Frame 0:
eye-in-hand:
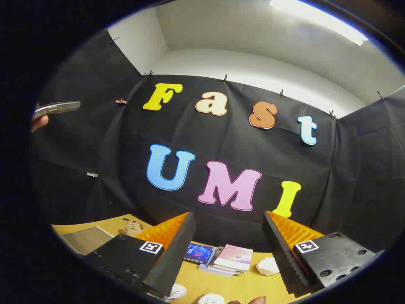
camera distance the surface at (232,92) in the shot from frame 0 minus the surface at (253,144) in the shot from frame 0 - 15.4cm
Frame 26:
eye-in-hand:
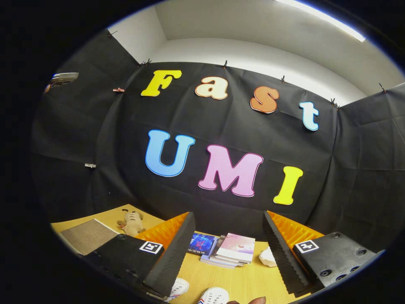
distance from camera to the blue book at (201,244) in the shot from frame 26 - 52.0cm
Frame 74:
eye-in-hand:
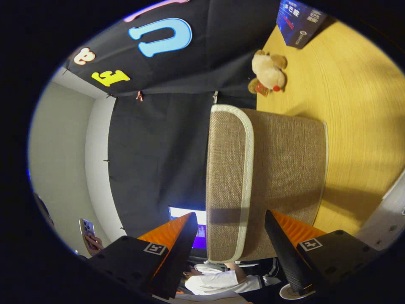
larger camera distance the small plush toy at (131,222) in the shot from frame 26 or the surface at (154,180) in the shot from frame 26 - the surface at (154,180) in the shot from frame 26
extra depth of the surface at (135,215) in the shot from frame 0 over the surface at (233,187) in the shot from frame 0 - 14.3cm
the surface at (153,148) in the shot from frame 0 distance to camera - 102.5cm
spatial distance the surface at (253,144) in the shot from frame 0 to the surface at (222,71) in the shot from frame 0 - 99.0cm
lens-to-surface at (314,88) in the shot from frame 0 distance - 97.6cm
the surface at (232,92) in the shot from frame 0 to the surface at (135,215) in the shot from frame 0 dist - 143.5cm
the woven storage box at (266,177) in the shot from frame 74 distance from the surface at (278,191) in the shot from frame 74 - 3.0cm
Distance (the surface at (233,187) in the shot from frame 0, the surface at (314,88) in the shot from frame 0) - 143.8cm
